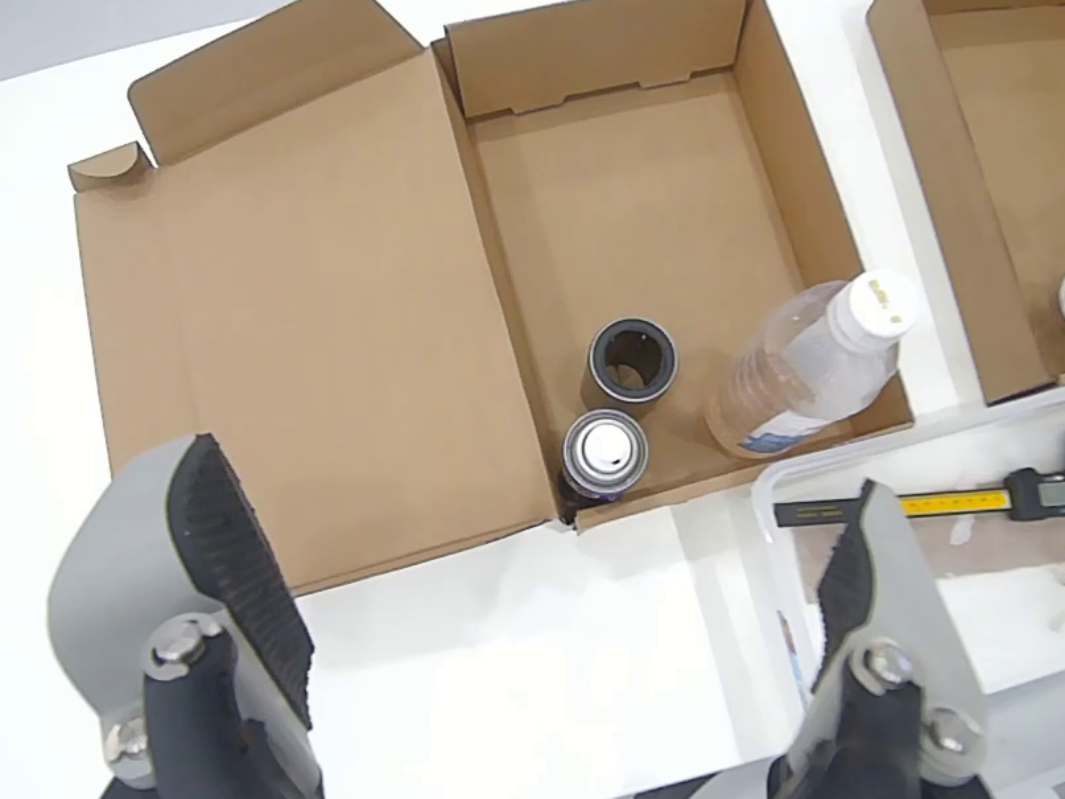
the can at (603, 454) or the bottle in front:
The bottle
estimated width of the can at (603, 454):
5 cm
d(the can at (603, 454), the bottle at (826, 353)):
11 cm
